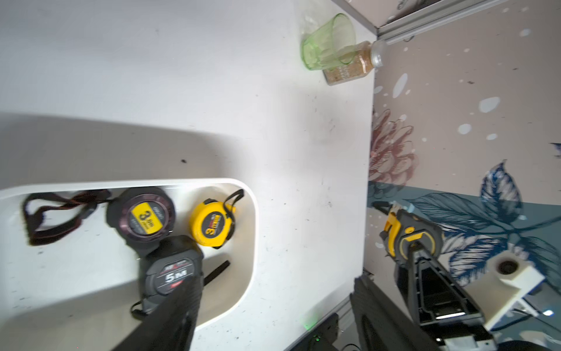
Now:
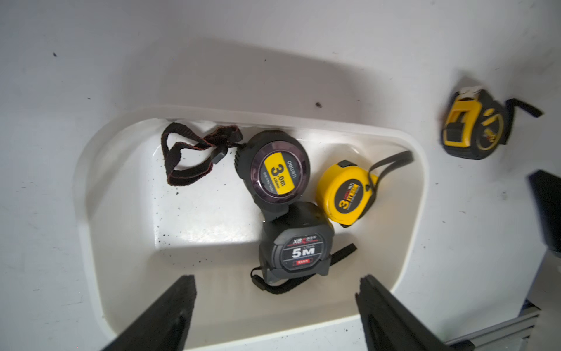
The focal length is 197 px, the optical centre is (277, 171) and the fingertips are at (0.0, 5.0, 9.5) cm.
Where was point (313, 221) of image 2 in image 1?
[182, 249]
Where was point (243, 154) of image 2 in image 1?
[112, 207]
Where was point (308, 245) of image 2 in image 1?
[180, 268]
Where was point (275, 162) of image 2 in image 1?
[142, 210]
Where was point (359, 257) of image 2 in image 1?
[231, 270]
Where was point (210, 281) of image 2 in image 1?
[83, 331]
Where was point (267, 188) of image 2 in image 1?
[136, 231]
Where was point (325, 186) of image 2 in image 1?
[193, 220]
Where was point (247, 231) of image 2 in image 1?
[125, 272]
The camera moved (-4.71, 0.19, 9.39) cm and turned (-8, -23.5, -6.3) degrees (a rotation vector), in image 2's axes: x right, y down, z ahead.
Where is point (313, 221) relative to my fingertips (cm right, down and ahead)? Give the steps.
In image 1: (182, 249)
Lens distortion: small
With the camera's turn undone = (182, 249) rotated by (8, 23.5, 6.3) degrees = (266, 207)
Shift in x = 266 - 313 = -47 px
Pixels from centre = 266 - 277 = -11 px
Depth = (focal length × move right - pixels from centre × move ahead) / shift = (197 × (-4.71) - (-11) × 9.39) / (-47) = (-927.87 - (-103.29)) / (-47) = -824.58 / (-47) = 17.5 cm
Right of the camera ≈ 3.2 cm
Down from the camera ≈ 4.2 cm
From the fingertips = (right, down, depth) - fingertips = (3.2, 4.2, 17.5) - (0.0, 5.0, 9.5) = (3.2, -0.8, 8.0) cm
Between the fingers? no
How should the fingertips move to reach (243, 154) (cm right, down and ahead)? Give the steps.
In image 1: (112, 207)
Lens distortion: small
With the camera's turn undone = (112, 207) rotated by (8, 23.5, 6.3) degrees = (219, 164)
Shift in x = 219 - 243 = -24 px
Pixels from centre = 219 - 277 = -58 px
Depth = (focal length × move right - pixels from centre × move ahead) / shift = (197 × (-4.71) - (-58) × 9.39) / (-24) = (-927.87 - (-544.62)) / (-24) = -383.25 / (-24) = 16.0 cm
Right of the camera = (x - centre x) × depth / focal length = (243 - 277) × 16.0 / 197 = -2.8 cm
Down from the camera = (y - centre y) × depth / focal length = (154 - 171) × 16.0 / 197 = -1.4 cm
From the fingertips = (right, down, depth) - fingertips = (-2.8, -1.4, 16.0) - (0.0, 5.0, 9.5) = (-2.8, -6.4, 6.5) cm
Between the fingers? no
